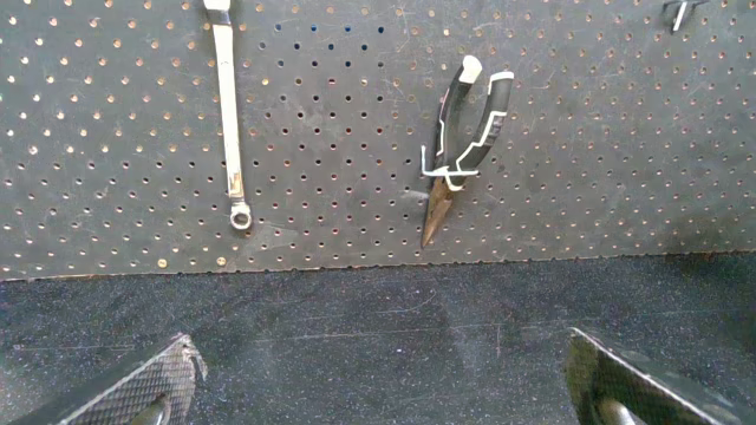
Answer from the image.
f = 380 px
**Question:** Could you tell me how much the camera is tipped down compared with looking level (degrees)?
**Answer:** Around 30 degrees.

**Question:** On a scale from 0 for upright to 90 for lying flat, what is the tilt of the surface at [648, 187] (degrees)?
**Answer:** Around 8 degrees.

